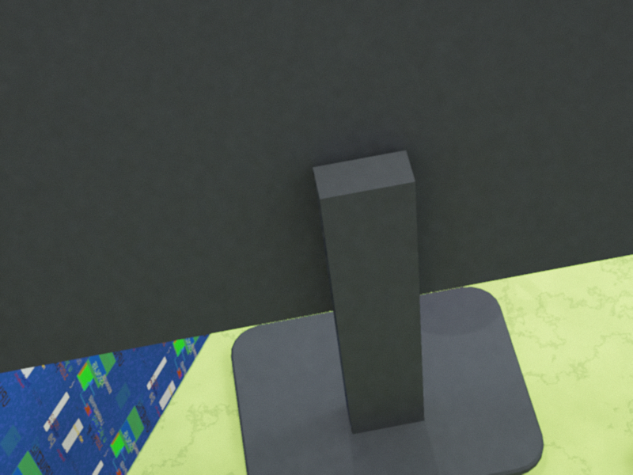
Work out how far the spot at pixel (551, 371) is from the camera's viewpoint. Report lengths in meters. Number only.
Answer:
0.883
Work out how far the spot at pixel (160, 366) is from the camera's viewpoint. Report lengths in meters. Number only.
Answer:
1.440
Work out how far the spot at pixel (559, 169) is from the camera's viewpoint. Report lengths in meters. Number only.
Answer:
0.700
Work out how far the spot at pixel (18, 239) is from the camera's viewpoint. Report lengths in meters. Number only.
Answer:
0.669
